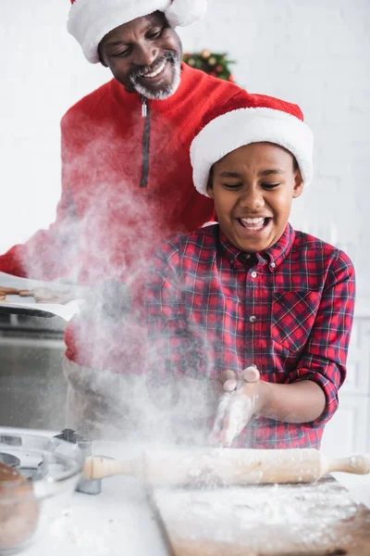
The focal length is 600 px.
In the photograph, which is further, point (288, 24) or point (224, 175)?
point (288, 24)

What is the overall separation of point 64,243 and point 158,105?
50 cm

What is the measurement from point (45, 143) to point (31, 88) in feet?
0.99

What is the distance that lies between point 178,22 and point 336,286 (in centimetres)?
67

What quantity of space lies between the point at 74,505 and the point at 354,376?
6.07ft

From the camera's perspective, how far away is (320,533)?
73cm

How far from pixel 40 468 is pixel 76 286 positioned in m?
0.94

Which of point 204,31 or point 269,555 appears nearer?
point 269,555

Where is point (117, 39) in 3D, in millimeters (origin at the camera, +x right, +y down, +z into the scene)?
(-152, -532, 1347)

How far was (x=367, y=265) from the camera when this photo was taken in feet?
10.4

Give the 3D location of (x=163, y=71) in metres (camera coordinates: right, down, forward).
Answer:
(-0.05, -0.46, 1.35)

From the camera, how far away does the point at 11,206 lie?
3363 mm

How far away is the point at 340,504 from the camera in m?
0.82

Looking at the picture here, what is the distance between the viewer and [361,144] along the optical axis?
318cm

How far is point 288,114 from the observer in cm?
122

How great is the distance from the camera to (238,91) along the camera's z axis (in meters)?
1.44

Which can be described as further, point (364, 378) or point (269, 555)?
point (364, 378)

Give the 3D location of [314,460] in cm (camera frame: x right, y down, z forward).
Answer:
(19, 26, 88)

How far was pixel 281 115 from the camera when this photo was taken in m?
1.21

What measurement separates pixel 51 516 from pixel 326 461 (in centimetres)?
41

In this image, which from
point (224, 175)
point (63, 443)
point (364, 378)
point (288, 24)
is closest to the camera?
point (63, 443)

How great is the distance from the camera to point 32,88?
3.33 m

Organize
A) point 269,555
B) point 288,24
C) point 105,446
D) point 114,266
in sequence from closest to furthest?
1. point 269,555
2. point 105,446
3. point 114,266
4. point 288,24
